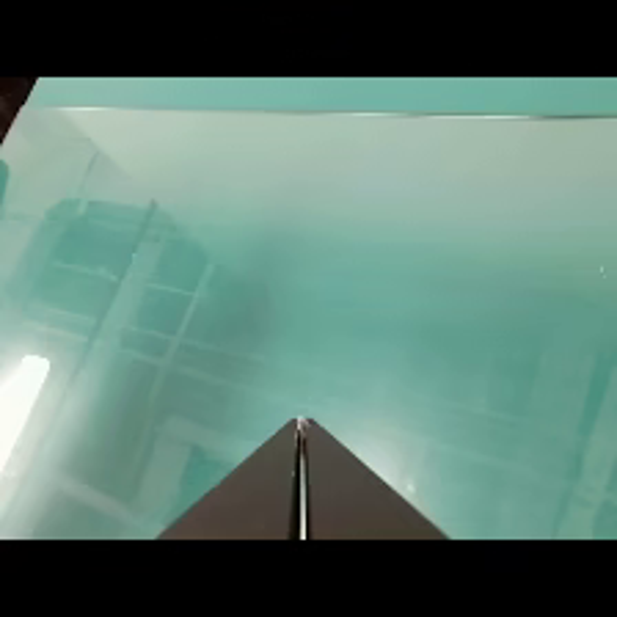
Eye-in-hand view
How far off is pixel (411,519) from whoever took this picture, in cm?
10.9 centimeters.

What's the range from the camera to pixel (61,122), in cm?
89.0 centimeters.

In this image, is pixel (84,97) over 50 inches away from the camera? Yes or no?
No.

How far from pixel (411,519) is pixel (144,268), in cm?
64.4 centimeters.

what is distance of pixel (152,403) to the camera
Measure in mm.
647 millimeters.

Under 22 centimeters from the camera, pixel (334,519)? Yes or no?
Yes.

